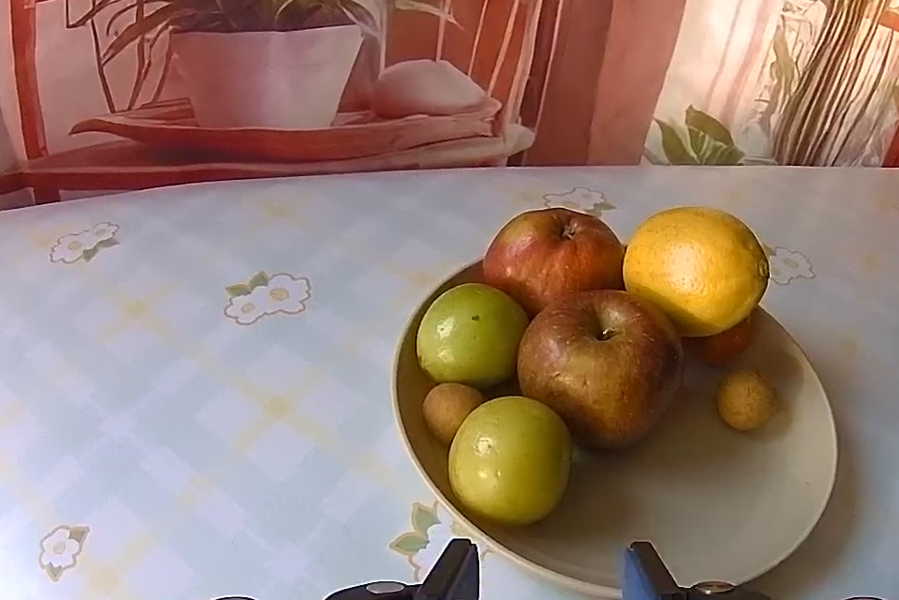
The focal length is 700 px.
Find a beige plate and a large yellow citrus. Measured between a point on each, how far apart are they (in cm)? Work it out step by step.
Beige plate: pixel (723, 503), depth ≈ 28.8 cm
Large yellow citrus: pixel (691, 259), depth ≈ 27.3 cm
Offset across the image ≈ 10.2 cm
Depth offset = 28.8 − 27.3 = 1.5 cm
Distance = √(offset across the image² + depth offset²) = √(10.2² + 1.5²) = 10.3 cm
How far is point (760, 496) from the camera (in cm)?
29.2
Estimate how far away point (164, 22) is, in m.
0.39
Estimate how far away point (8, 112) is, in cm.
38.9
